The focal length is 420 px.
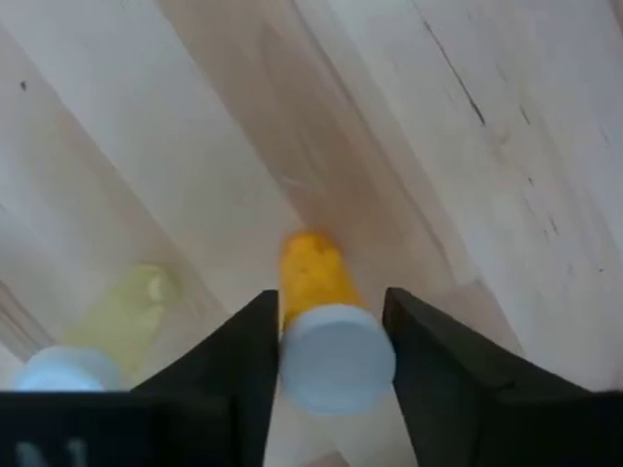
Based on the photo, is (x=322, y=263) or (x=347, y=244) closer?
(x=322, y=263)

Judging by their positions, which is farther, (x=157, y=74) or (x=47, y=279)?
(x=47, y=279)

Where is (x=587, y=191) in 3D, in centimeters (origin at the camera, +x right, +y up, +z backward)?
(9.2, 1.4, -14.3)

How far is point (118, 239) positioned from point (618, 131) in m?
0.172

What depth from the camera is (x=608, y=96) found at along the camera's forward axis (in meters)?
0.133

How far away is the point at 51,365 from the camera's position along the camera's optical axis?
0.308ft

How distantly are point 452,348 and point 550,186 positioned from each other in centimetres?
9.7

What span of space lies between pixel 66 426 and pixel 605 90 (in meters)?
0.160

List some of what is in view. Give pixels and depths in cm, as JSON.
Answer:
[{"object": "white cap", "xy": [335, 357], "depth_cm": 9.0}, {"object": "pale yellow bottle", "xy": [125, 318], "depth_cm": 14.5}, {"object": "orange medicine bottle", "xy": [318, 305], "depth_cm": 9.7}]

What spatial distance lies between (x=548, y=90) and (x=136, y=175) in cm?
13.6

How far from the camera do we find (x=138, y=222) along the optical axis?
147 mm

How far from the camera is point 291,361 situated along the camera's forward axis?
0.090m

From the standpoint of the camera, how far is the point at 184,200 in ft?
0.473

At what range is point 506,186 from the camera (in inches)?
5.59

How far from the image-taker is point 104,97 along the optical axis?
132 mm

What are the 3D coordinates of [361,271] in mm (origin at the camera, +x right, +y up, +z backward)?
(18, -14, -153)

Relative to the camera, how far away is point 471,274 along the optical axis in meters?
0.153

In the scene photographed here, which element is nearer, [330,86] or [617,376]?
[330,86]
